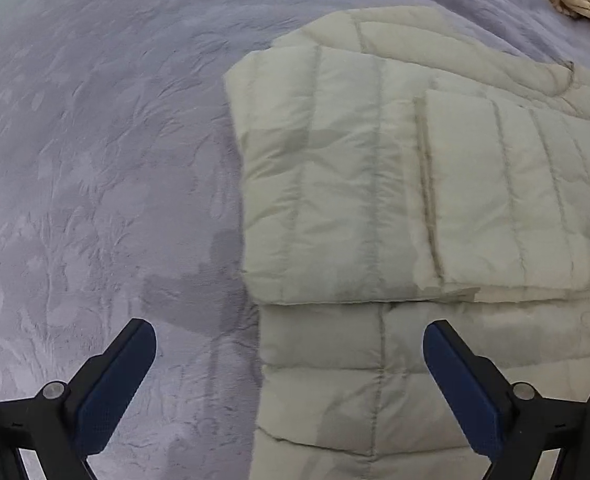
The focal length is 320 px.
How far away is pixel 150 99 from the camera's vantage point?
207mm

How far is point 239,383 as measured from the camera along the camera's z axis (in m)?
0.152

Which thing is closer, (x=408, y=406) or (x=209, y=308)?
(x=408, y=406)

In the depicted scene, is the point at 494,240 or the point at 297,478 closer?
the point at 297,478

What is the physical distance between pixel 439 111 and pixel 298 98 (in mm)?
83

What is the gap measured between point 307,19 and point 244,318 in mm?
240

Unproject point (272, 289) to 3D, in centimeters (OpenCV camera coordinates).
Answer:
(-0.9, 2.1, 13.6)

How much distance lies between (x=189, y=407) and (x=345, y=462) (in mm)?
83

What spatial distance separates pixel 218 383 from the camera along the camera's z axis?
0.152 m

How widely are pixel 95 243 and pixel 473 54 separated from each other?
0.299m

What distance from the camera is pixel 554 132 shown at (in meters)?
0.171

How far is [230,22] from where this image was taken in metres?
0.230

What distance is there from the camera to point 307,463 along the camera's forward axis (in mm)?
120

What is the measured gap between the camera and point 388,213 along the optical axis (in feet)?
0.475

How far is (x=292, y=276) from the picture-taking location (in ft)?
0.447

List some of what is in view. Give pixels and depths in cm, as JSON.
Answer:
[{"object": "jacket", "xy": [391, 396], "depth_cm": 12.1}]

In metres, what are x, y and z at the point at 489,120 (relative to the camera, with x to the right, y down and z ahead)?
(0.123, -0.074, 0.167)
